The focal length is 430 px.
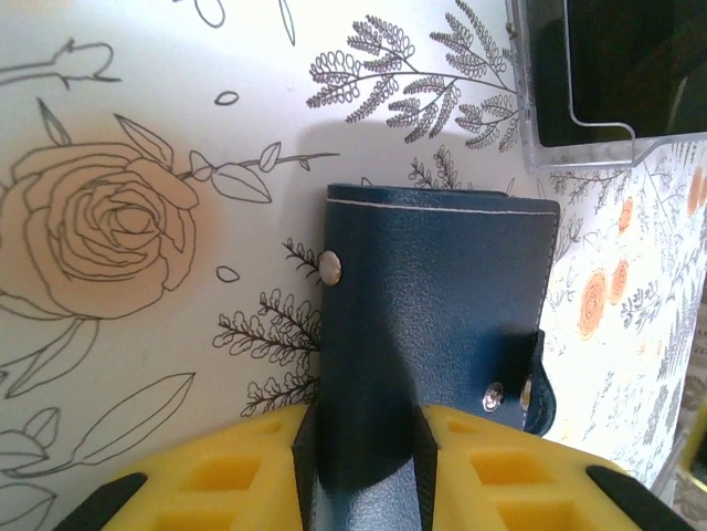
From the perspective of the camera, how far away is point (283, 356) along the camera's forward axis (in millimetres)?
89

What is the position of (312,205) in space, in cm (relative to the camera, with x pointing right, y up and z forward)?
(-0.9, 1.2, 8.7)

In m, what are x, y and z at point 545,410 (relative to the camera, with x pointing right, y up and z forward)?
(0.055, -0.043, 0.126)

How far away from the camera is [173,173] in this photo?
68 mm

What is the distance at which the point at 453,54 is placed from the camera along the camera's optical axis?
0.362 ft

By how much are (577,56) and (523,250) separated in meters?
0.059

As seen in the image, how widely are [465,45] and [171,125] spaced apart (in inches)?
3.23

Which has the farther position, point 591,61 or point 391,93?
point 591,61

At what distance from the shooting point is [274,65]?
0.251 ft

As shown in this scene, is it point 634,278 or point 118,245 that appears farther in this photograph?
point 634,278

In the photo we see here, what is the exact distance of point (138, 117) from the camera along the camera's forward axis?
0.063 metres

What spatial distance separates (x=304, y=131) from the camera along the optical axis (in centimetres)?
8.3

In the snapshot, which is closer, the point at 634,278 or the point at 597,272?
the point at 597,272

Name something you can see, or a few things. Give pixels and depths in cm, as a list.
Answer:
- card holder [442, 300]: 9.1 cm

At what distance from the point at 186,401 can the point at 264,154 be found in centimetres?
4.6

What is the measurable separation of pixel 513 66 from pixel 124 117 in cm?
11.3

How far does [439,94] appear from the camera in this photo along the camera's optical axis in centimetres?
10.9

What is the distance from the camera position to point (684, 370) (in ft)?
1.549
